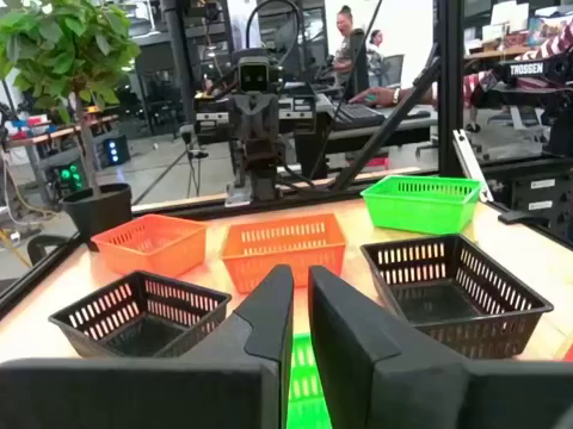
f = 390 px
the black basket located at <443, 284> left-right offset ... 7.4 in right
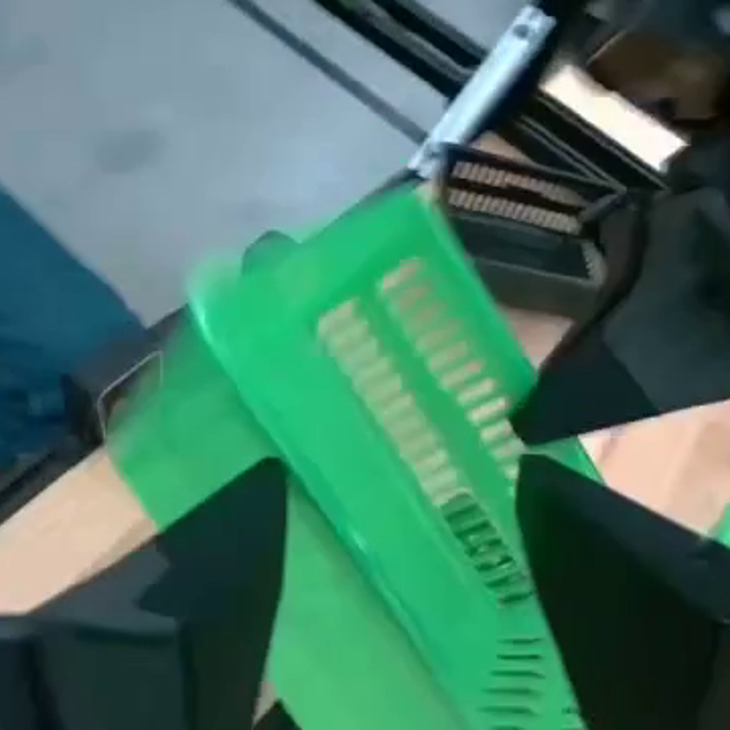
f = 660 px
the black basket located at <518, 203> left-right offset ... 5.0 in right
